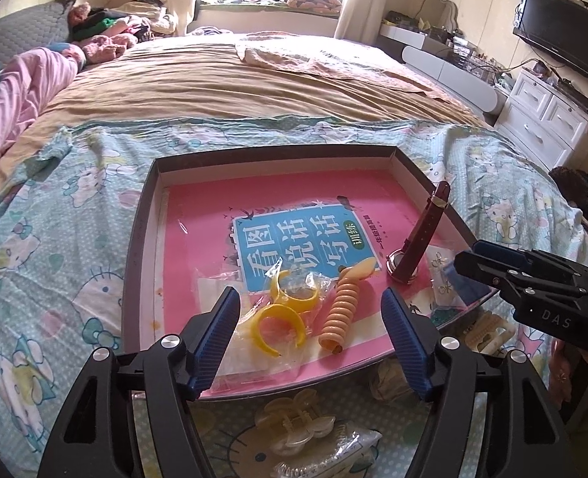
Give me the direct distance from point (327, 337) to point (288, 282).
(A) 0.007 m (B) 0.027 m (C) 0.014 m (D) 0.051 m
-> D
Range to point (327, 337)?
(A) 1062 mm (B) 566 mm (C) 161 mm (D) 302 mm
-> C
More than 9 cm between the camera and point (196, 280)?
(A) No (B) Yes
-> B
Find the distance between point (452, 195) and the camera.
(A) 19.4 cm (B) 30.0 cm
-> B
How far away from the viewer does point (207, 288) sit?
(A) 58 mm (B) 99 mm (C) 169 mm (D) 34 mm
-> C
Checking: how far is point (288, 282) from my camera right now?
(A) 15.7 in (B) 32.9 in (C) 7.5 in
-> C
